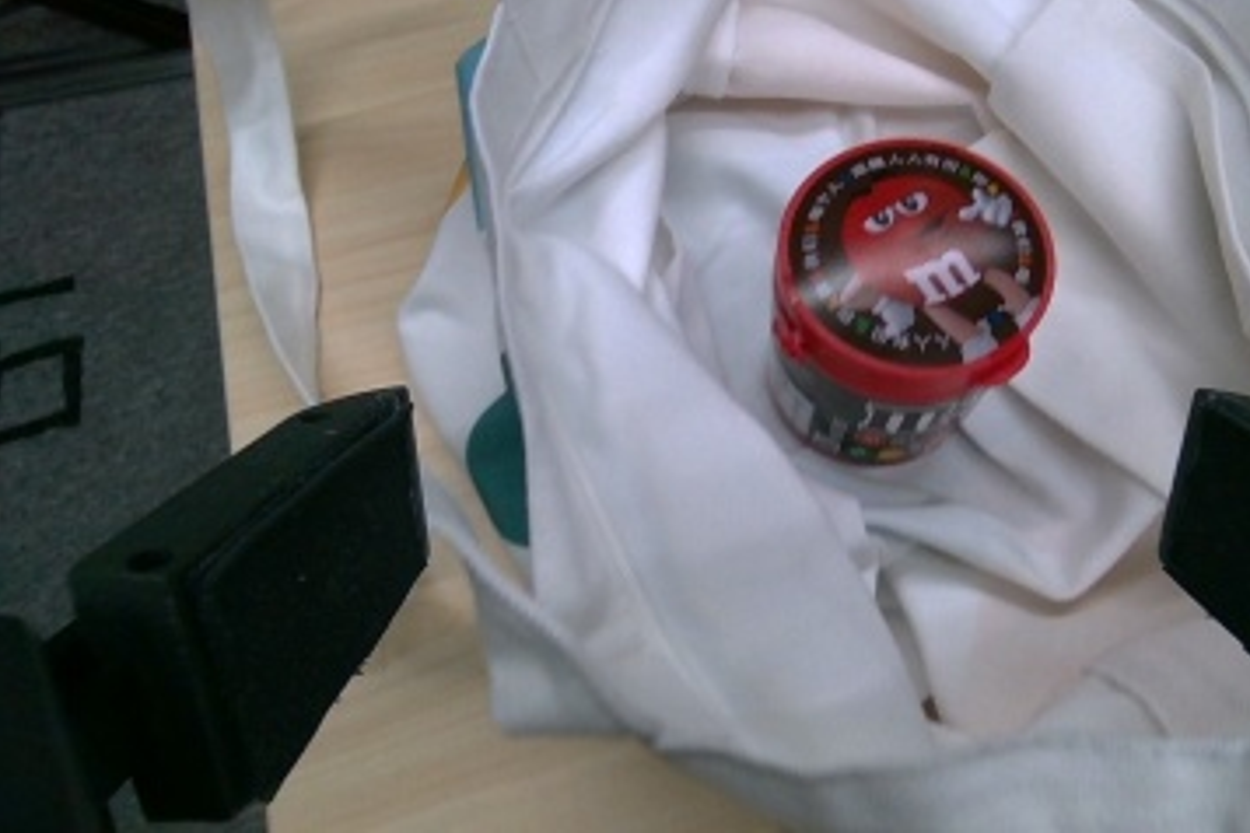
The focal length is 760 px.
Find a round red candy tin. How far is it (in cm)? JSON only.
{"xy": [915, 246], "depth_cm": 17.3}
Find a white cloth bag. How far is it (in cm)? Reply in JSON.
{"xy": [772, 596], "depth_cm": 16.4}
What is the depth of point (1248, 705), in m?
0.182
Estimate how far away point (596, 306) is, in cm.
19.7
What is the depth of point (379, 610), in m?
0.081
